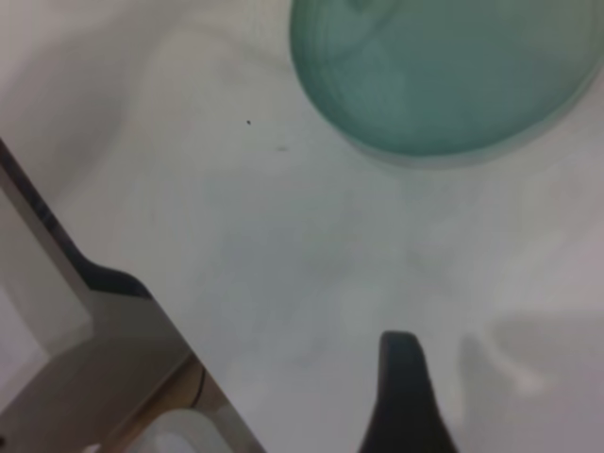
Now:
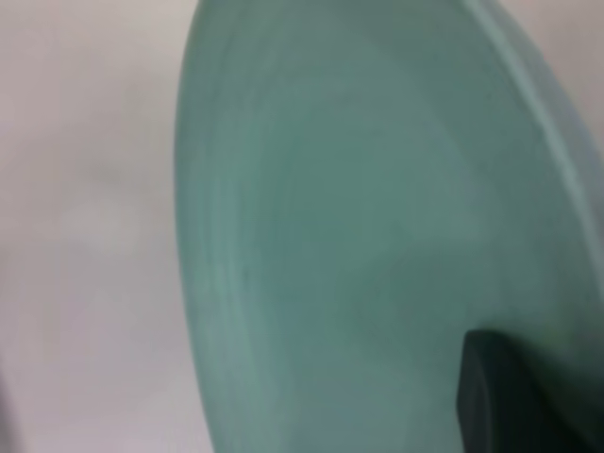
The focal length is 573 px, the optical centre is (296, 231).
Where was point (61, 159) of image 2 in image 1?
[322, 302]
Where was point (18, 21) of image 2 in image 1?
[234, 189]
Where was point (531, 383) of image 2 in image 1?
on the gripper
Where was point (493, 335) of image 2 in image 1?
on the gripper
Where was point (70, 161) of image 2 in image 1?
[331, 302]
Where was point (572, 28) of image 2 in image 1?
out of view
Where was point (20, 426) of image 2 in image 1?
out of view
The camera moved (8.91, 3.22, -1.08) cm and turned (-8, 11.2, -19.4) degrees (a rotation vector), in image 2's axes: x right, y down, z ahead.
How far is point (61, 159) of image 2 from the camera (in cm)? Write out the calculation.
Match in image 1: (322, 302)
Lens distortion: small
Corrected for the turn = (322, 302) rotated by (8, -11.2, 19.4) degrees = (200, 209)
Parallax in x = 200 - 61 = 139 px
Pixels from centre = 200 - 296 = -96 px
Depth = (focal length * move right - pixels from centre * move ahead) / parallax = (573 * 8.91 - (-96) * (-1.08)) / 139 = (5105.43 - 103.68) / 139 = 5001.75 / 139 = 36.0 cm
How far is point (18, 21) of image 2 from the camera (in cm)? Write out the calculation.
Match in image 1: (234, 189)
Lens distortion: small
Corrected for the turn = (234, 189) rotated by (8, -11.2, 19.4) degrees = (149, 66)
Parallax in x = 149 - 18 = 131 px
Pixels from centre = 149 - 296 = -147 px
Depth = (focal length * move right - pixels from centre * move ahead) / parallax = (573 * 8.91 - (-147) * (-1.08)) / 131 = (5105.43 - 158.76) / 131 = 4946.67 / 131 = 37.8 cm
